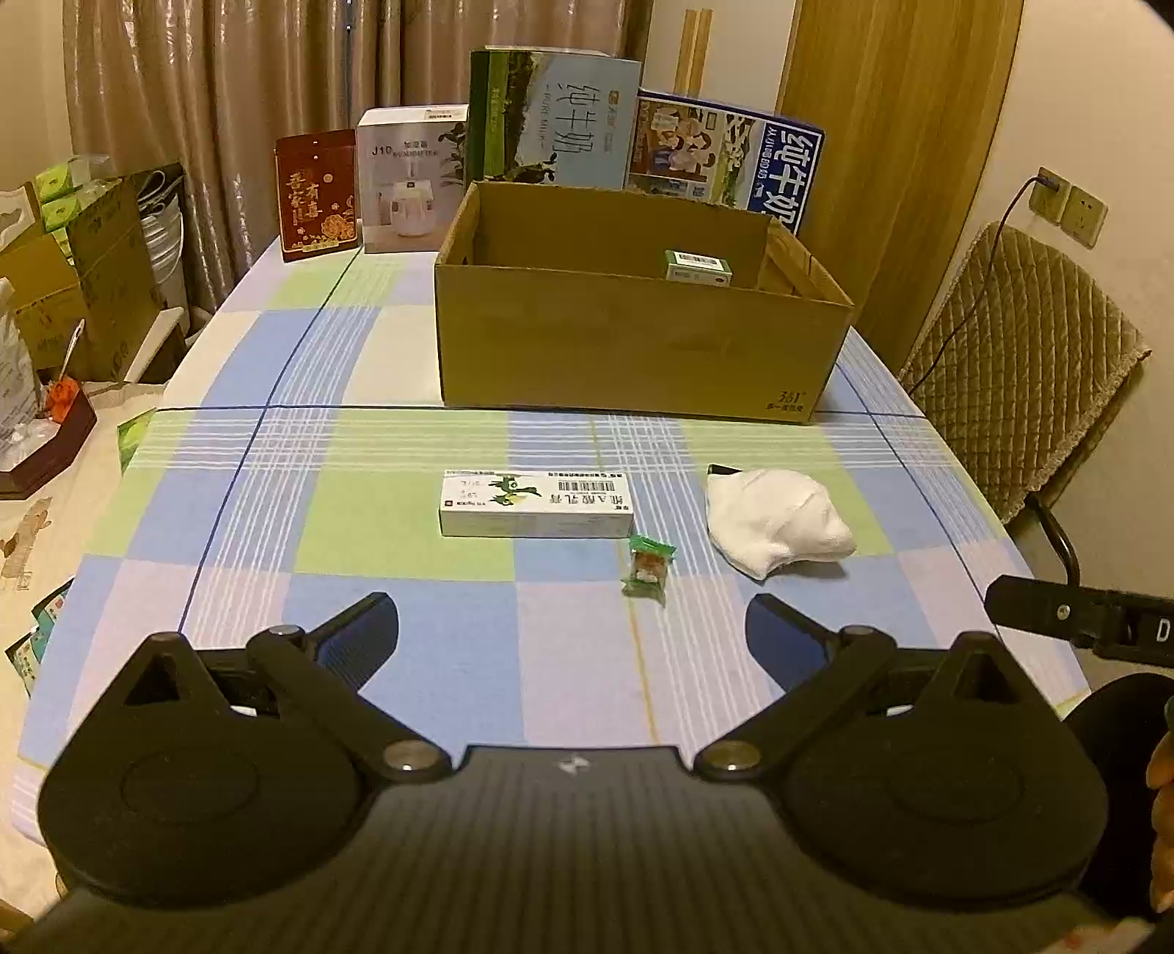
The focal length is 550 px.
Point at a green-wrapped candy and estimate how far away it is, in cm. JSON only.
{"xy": [646, 569], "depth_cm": 33.7}
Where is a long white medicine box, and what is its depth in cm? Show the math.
Location: (535, 503)
Edges: (439, 504), (632, 504)
Apparent size = 632 - 439 = 193 px
Physical size ≈ 12.5 cm
Distance from the camera = focal length * physical size / apparent size = 550 * 12.5 / 193 = 35.6 cm
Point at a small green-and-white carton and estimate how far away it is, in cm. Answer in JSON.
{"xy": [698, 265], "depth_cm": 43.0}
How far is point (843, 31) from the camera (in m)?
0.56
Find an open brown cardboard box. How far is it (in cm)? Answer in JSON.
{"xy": [638, 352], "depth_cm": 41.8}
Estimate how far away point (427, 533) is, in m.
0.35
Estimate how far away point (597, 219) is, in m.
0.54
